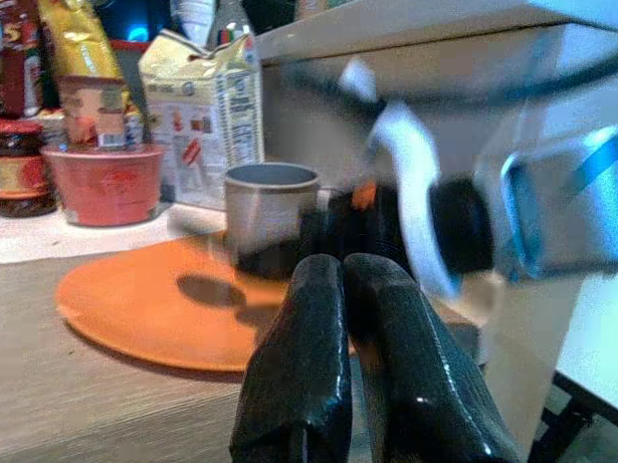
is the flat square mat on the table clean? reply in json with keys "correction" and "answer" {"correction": "the mat is round, not square", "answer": "it looks mostly clean, with some shadows on it"}
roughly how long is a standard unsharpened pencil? about 19 cm
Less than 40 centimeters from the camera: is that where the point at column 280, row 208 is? yes
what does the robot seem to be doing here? it looks like a robot arm is handling or reaching for a cup on a table.
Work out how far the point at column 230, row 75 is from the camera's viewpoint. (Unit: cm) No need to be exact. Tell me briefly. Approximately 45 centimeters.
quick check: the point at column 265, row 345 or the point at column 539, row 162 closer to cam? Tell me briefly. It looks like the point at column 265, row 345 is nearer.
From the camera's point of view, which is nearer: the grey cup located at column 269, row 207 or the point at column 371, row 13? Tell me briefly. I'd say the grey cup located at column 269, row 207.
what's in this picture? a robot arm with black fingers is reaching over a wooden surface that has a round orange mat, a cup and some food packages on it.
